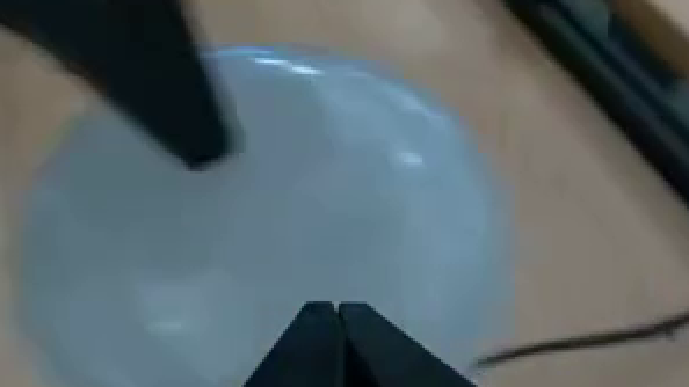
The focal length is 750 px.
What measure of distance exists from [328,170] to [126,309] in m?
0.048

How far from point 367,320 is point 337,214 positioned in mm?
47

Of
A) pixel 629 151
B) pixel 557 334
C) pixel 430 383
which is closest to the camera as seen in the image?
pixel 430 383

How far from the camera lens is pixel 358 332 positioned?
95 mm

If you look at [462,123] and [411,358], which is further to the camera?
[462,123]

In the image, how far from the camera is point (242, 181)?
0.151 metres

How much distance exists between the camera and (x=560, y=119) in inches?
15.35

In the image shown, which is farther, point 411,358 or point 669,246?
point 669,246

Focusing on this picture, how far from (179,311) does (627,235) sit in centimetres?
24.8

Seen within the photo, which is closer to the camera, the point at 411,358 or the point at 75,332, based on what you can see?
the point at 411,358

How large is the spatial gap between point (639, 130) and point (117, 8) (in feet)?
0.951

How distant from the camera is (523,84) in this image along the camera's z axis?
16.03 inches

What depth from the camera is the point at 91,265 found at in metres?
0.149

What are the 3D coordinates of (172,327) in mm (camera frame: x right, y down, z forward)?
(-33, 26, 142)

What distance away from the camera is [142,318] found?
5.65 inches

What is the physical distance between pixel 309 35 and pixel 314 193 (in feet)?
1.016

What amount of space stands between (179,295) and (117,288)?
13 mm

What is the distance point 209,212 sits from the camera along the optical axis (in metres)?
0.150

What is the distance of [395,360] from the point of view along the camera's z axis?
8.6cm

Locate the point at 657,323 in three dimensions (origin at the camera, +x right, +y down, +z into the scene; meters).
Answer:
(0.120, 0.050, 0.306)

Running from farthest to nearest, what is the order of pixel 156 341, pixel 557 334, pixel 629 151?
1. pixel 629 151
2. pixel 557 334
3. pixel 156 341

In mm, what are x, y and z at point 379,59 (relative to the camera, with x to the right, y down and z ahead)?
(18, -75, 427)

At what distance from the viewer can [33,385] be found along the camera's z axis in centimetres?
29.6
